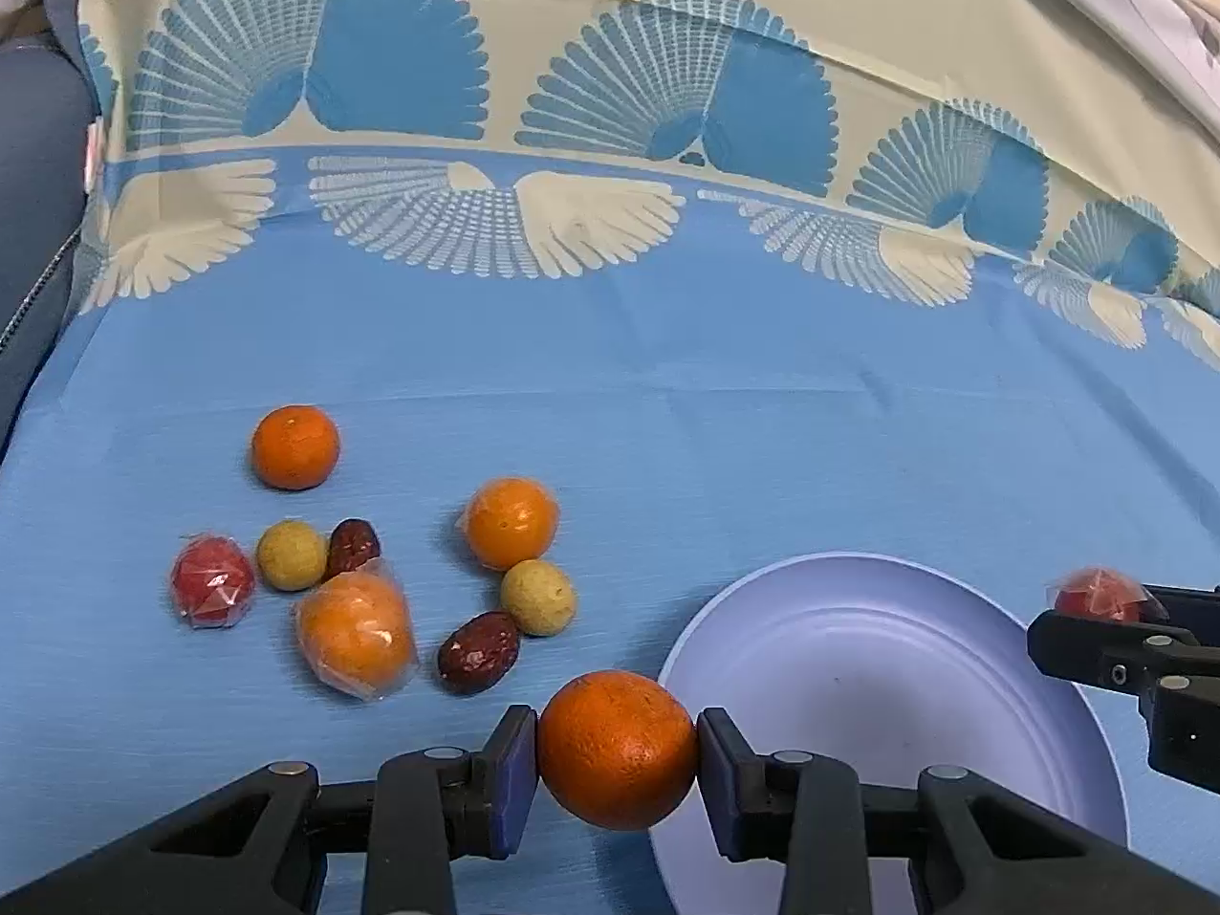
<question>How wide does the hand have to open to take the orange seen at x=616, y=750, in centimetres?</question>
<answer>About 3.4 centimetres</answer>
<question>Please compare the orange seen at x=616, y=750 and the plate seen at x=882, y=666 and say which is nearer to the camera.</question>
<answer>The orange</answer>
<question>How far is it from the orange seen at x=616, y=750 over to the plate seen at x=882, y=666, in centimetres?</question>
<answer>About 17.3 centimetres</answer>
